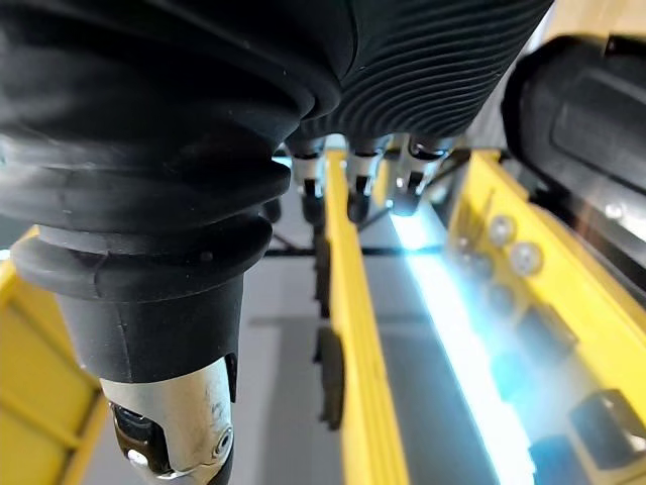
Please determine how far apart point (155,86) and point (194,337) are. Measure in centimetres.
The distance is about 5.2 centimetres.

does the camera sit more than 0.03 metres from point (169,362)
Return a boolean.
true

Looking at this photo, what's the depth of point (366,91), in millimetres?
That's 83 millimetres.

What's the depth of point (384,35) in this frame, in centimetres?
The depth is 6.5 centimetres.

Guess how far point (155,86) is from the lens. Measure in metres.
Estimated at 0.043 metres.

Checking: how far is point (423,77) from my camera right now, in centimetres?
Roughly 8.0 centimetres from the viewpoint.

